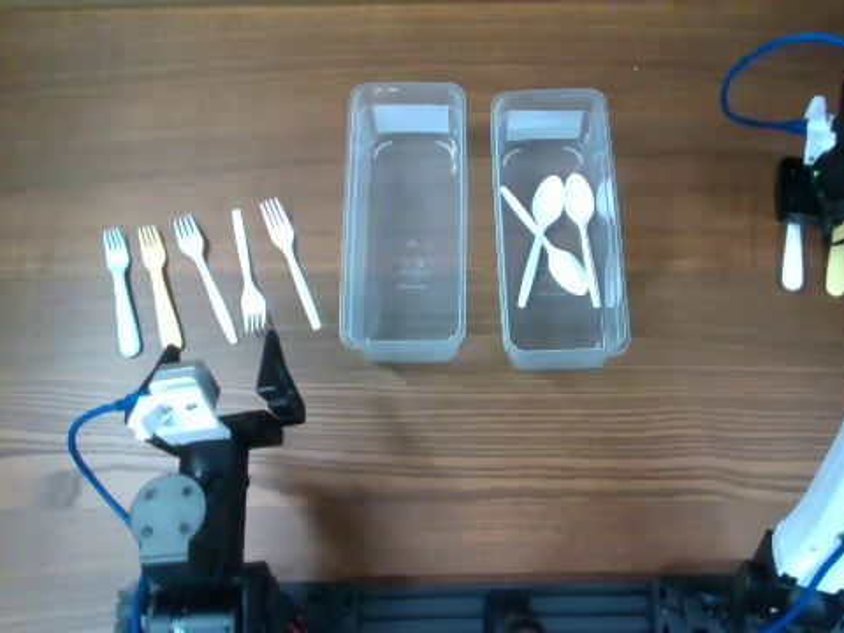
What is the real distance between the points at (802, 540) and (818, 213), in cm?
37.5
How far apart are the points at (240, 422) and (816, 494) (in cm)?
48.0
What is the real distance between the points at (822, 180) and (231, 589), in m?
0.683
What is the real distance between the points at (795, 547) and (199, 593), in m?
0.487
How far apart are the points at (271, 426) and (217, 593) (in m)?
0.149
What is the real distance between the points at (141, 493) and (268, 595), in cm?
16.8
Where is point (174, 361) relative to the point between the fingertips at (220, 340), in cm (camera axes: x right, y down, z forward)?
-4.5, 2.0, 0.4
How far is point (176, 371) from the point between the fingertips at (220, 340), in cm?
5.3
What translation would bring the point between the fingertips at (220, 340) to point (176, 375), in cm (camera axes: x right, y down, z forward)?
-4.3, 3.3, 0.5
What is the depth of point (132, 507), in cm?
58.8
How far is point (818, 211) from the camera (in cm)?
86.4
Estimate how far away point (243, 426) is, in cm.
68.1
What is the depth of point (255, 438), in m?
0.713
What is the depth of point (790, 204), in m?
0.868
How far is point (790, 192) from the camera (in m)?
0.871
